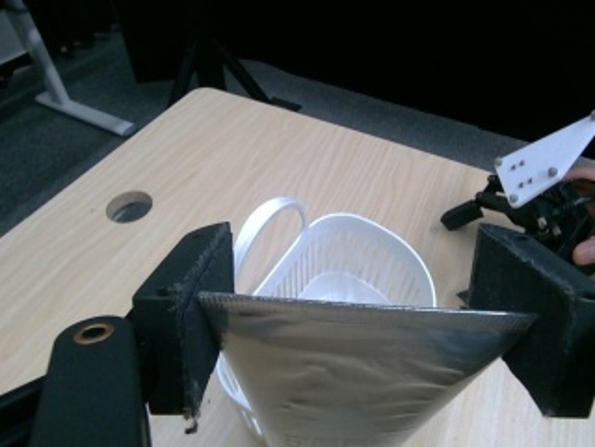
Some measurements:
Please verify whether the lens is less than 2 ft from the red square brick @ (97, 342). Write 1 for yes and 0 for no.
not in this picture
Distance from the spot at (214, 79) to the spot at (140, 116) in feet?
1.2
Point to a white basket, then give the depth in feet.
(361, 254), 1.1 ft
